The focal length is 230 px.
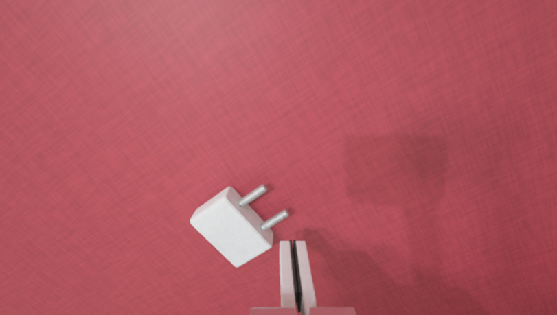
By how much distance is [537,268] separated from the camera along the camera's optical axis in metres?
0.143

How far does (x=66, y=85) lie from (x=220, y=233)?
0.105m

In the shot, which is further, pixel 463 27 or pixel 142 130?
pixel 142 130

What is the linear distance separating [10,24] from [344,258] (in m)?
0.207

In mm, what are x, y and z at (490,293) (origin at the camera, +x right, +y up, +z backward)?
(136, -87, -151)

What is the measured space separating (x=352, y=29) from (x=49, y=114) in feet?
0.505

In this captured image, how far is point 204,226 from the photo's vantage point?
0.402 ft

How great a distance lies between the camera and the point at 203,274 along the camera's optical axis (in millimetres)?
154

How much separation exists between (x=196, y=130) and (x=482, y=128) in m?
0.141

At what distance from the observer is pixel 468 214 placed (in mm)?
131

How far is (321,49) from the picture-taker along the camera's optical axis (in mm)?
103

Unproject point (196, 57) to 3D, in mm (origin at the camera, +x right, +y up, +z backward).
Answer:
(-38, 46, -106)

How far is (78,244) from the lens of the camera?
0.148m

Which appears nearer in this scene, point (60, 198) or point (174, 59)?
point (174, 59)

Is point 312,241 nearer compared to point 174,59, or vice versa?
point 174,59

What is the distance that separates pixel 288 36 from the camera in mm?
101

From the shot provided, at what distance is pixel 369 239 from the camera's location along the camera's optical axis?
0.139 m
